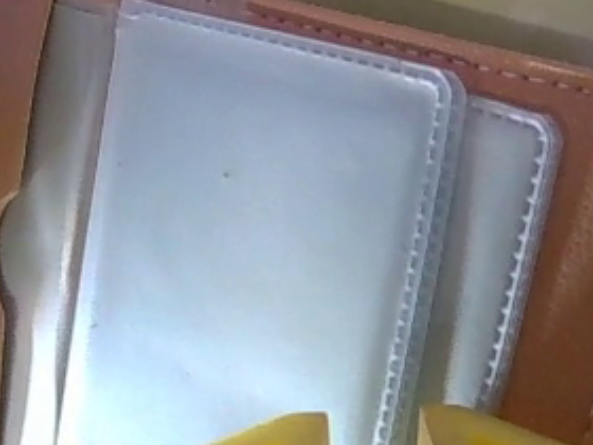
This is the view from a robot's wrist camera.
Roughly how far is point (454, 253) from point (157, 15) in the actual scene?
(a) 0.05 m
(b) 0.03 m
(a)
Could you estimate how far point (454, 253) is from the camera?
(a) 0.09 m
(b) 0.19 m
(a)
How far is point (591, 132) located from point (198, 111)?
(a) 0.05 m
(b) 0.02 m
(a)
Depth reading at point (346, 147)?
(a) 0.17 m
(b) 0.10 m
(b)
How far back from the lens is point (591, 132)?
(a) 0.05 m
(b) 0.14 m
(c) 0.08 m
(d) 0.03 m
(c)
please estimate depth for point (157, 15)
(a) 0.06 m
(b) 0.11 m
(b)
